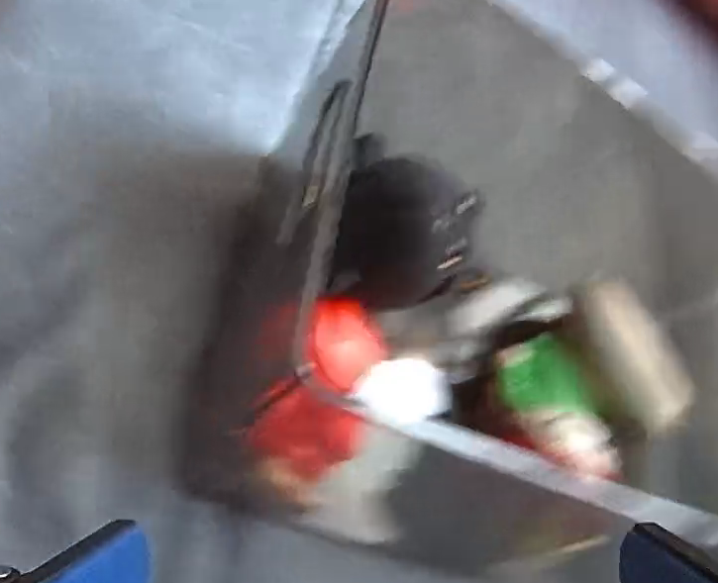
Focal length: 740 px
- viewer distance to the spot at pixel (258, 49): 15.3 inches
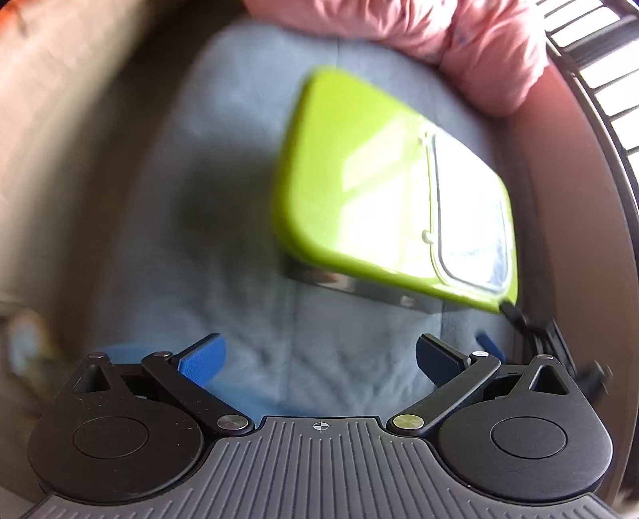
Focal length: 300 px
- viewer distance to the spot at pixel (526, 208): 25.6 inches
